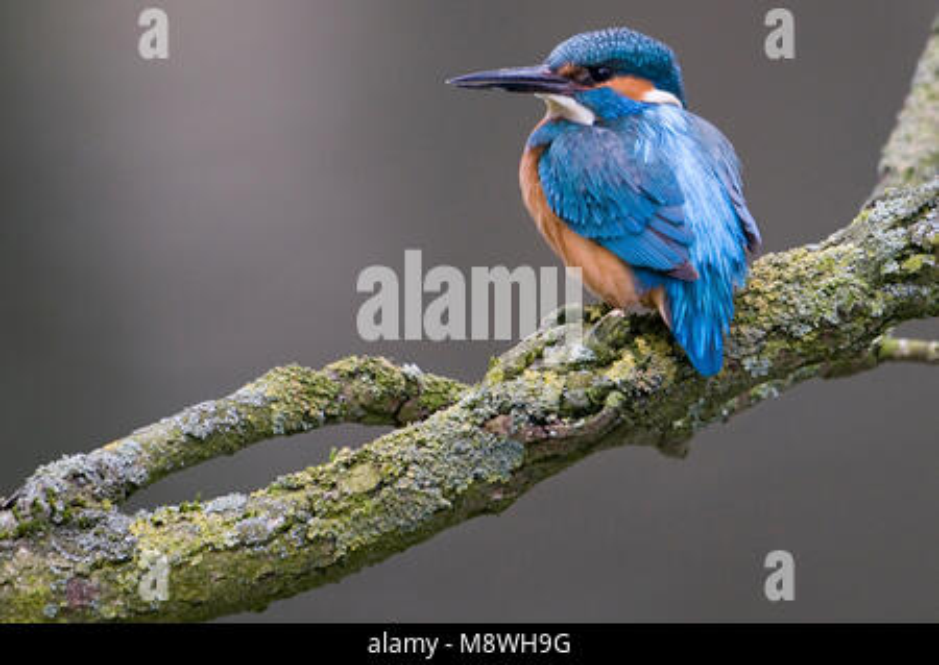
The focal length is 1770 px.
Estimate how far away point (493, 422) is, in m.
0.488
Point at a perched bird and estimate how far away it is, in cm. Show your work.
Pixel: (633, 182)
Edges: (558, 48), (720, 365)
Size in the image = sqrt((720 - 558)**2 + (365 - 48)**2) = 356 px
Real size ~ 11.3 cm
Depth = focal length * real size / size in the image = 1770 * 11.3 / 356 = 56.2 cm
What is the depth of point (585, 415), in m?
0.493
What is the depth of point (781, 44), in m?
0.801
